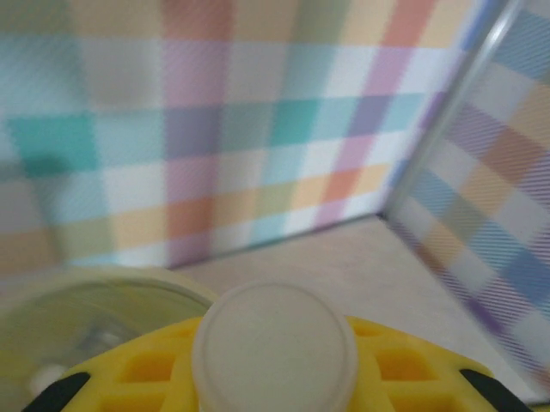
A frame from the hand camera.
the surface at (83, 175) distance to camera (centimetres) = 46.0
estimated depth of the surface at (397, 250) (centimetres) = 82.9
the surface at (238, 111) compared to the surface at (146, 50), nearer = surface at (146, 50)
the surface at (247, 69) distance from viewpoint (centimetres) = 46.8
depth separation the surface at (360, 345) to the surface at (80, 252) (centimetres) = 47.5
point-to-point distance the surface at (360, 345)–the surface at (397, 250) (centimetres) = 81.7
